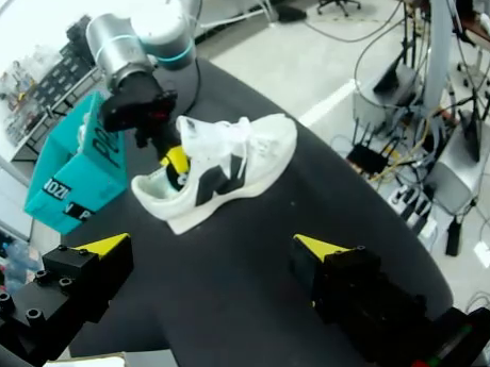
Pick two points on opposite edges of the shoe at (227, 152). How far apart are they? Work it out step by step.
Real span ≈ 28.6 cm
Opposite edges: (136, 197), (292, 120)
Span in pixels = √((292 − 136)² + (197 − 120)²) = 174 px
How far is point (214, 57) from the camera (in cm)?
264.2
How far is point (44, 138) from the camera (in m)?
2.874
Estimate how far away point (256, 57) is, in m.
2.209
